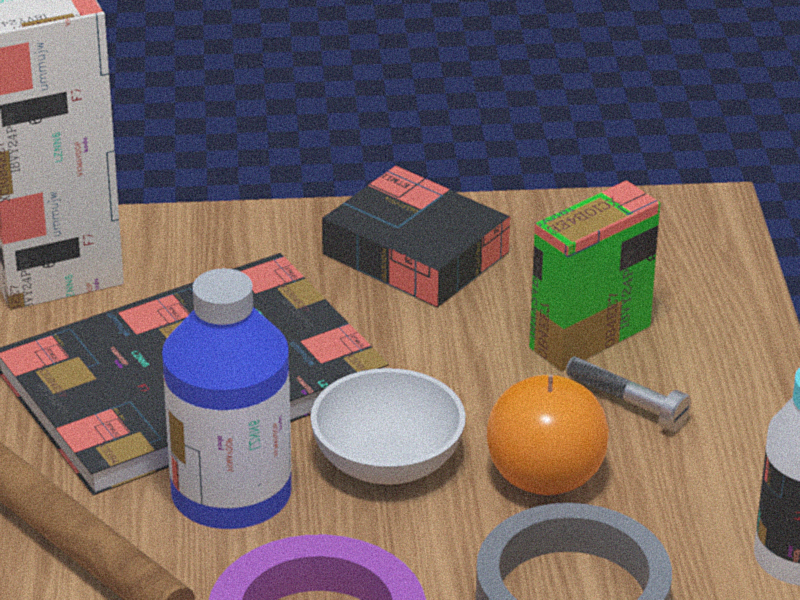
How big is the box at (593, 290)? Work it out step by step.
Physical span ≈ 9.6 cm
Endpoints: (590, 356), (598, 194)
Span in pixels = √((598 - 590)² + (356 - 194)²) = 162 px
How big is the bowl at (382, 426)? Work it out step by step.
Physical span ≈ 8.1 cm
Endpoints: (312, 426), (463, 426)
Span in pixels = 463 - 312 = 151 px
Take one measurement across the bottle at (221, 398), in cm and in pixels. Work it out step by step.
Physical span ≈ 6.4 cm
Endpoints: (165, 402), (289, 395)
Span in pixels = √((289 - 165)² + (402 - 395)²) = 124 px
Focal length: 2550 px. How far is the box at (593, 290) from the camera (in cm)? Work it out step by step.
Distance = focal length × physical span / span in pixels = 2550 × 9.6 / 162 = 151.1 cm
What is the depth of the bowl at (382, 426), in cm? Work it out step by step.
Distance = focal length × physical span / span in pixels = 2550 × 8.1 / 151 = 136.8 cm
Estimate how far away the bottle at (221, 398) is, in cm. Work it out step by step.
Distance = focal length × physical span / span in pixels = 2550 × 6.4 / 124 = 131.6 cm
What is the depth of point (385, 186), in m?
1.551
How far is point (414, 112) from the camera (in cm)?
324.8
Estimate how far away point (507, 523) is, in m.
1.311
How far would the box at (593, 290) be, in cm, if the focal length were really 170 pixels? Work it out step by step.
Distance = focal length × physical span / span in pixels = 170 × 9.6 / 162 = 10.1 cm
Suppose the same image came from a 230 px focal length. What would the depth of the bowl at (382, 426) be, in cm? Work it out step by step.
Distance = focal length × physical span / span in pixels = 230 × 8.1 / 151 = 12.3 cm
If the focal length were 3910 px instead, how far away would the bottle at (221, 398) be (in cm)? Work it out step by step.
Distance = focal length × physical span / span in pixels = 3910 × 6.4 / 124 = 201.8 cm
